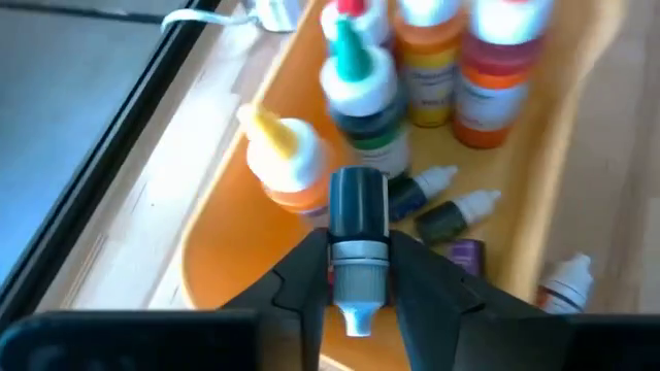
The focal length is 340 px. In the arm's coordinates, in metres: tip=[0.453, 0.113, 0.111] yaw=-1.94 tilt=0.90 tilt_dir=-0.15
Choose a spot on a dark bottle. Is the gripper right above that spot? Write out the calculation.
Dark bottle: at (359, 232)
Where the gripper would land: (363, 245)
Offset right in the image: about 0.002 m
Offset up in the image: about -0.002 m
Image right, in the arm's axes = (cos(yaw), sin(yaw)) = (cos(-1.94), sin(-1.94)) = (-0.361, -0.933)
Image up, in the arm's axes = (-sin(yaw), cos(yaw)) = (0.933, -0.361)
Move = offset right * image right + offset up * image up = 0.002 * (-0.361, -0.933) + (-0.002) * (0.933, -0.361) = (-0.003, -0.001) m
Goal = tip + move = (0.453, 0.113) + (-0.003, -0.001) = (0.450, 0.112) m
Distance to move = sqrt((-0.003)^2 + (-0.001)^2) = 0.003 m
Lined up (within 0.02 m)? 0.003 < 0.02, so yes
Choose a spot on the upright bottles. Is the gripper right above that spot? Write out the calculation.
Upright bottles: at (433, 62)
Where the gripper would land: (363, 245)
Offset right in the image: about 0.038 m
Offset up in the image: about 0.102 m
Image right, in the arm's axes = (cos(yaw), sin(yaw)) = (cos(-1.94), sin(-1.94)) = (-0.361, -0.933)
Image up, in the arm's axes = (-sin(yaw), cos(yaw)) = (0.933, -0.361)
Move = offset right * image right + offset up * image up = 0.038 * (-0.361, -0.933) + 0.102 * (0.933, -0.361) = (0.081, -0.072) m
Goal = tip + move = (0.453, 0.113) + (0.081, -0.072) = (0.534, 0.041) m
Distance to move = sqrt(0.081^2 + (-0.072)^2) = 0.108 m
Lined up (within 0.02 m)? 0.108 >= 0.02, so no
